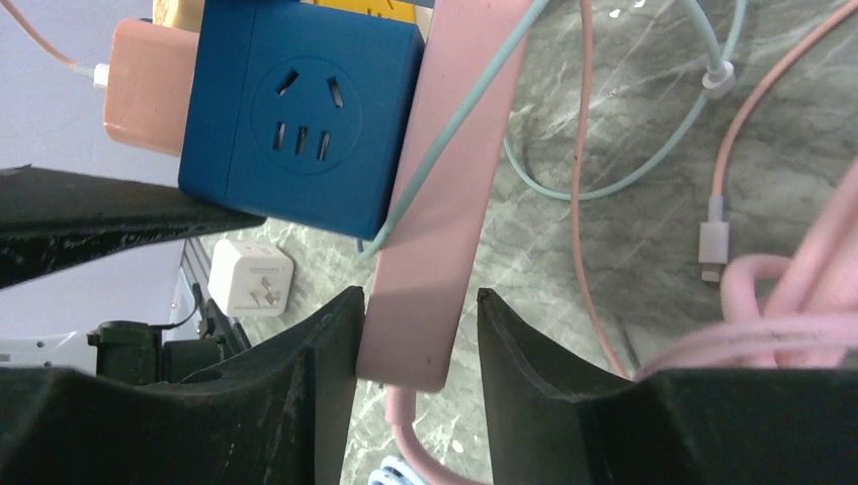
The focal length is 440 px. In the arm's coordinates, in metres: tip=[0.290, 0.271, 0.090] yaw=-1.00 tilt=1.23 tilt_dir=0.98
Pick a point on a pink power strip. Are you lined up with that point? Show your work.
Pink power strip: at (424, 267)
Going straight down, the gripper lands at: (556, 300)
Gap right in the picture ≈ 0.021 m (measured parallel to the ground, though from here the point appears left of the landing spot)
Gap up in the picture ≈ 0.007 m
Picture right, in the arm's axes = (cos(yaw), sin(yaw)) = (cos(-1.00), sin(-1.00)) = (0.540, -0.841)
Picture up, in the arm's axes = (-sin(yaw), cos(yaw)) = (0.841, 0.540)
Move = gap right × picture right + gap up × picture up = 0.021 × (0.540, -0.841) + 0.007 × (0.841, 0.540) = (0.017, -0.014) m
Target = tip + move = (0.290, 0.271) + (0.017, -0.014) = (0.307, 0.257) m
Distance to move = √(0.017² + (-0.014)²) = 0.022 m
Lined up (within 0.02 m)? 0.022 ≥ 0.02, so no
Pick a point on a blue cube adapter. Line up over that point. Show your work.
Blue cube adapter: at (305, 73)
Going straight down, the gripper lands at: (556, 300)
Gap right in the picture ≈ 0.014 m (measured parallel to the ground, though from here the point appears left of the landing spot)
Gap up in the picture ≈ 0.057 m
Picture right, in the arm's axes = (cos(yaw), sin(yaw)) = (cos(-1.00), sin(-1.00)) = (0.540, -0.841)
Picture up, in the arm's axes = (-sin(yaw), cos(yaw)) = (0.841, 0.540)
Move = gap right × picture right + gap up × picture up = 0.014 × (0.540, -0.841) + 0.057 × (0.841, 0.540) = (0.055, 0.019) m
Target = tip + move = (0.290, 0.271) + (0.055, 0.019) = (0.345, 0.290) m
Distance to move = √(0.055² + 0.019²) = 0.058 m
Lined up before the move (within 0.02 m)? 0.058 ≥ 0.02, so no
